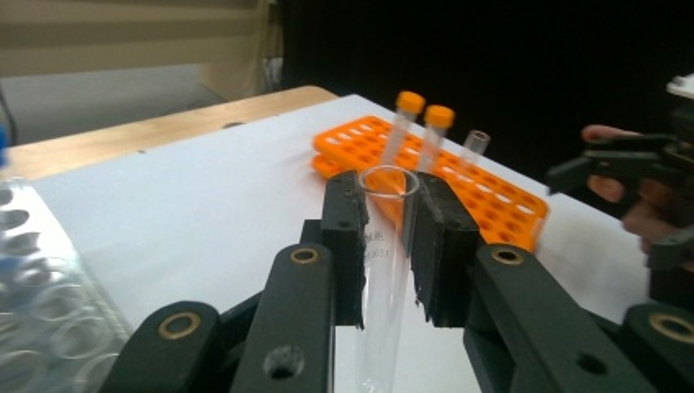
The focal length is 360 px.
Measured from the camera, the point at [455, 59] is 112.9 cm away.
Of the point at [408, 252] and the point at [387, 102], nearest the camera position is the point at [408, 252].
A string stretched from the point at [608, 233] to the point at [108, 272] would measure 53.2 cm.
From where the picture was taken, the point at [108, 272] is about 25.9 cm away.
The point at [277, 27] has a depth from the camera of 176.6 cm.
